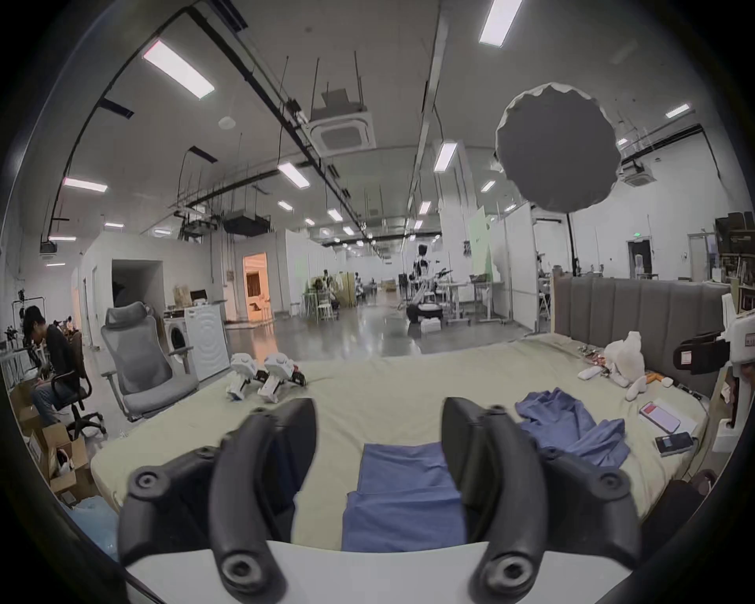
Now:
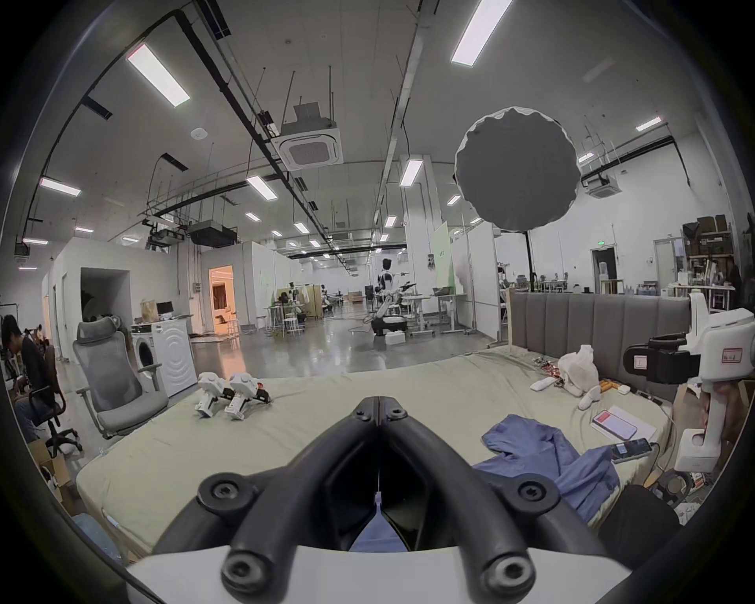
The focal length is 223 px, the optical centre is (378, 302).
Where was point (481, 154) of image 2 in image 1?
[521, 132]
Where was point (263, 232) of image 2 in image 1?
[296, 220]
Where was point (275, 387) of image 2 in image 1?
[311, 370]
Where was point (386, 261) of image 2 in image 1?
[422, 247]
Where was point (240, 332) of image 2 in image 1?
[274, 318]
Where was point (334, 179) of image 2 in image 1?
[366, 166]
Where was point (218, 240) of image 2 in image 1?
[251, 229]
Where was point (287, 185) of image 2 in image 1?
[319, 172]
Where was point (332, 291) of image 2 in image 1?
[366, 279]
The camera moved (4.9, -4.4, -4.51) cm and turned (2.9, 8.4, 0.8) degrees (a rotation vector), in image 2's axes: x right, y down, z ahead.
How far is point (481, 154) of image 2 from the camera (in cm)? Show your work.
In image 1: (521, 132)
Lens distortion: too large to triangulate
Estimated depth ≈ 103.8 cm
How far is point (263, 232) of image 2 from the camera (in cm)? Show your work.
In image 1: (296, 220)
Lens distortion: too large to triangulate
Estimated depth ≈ 731.1 cm
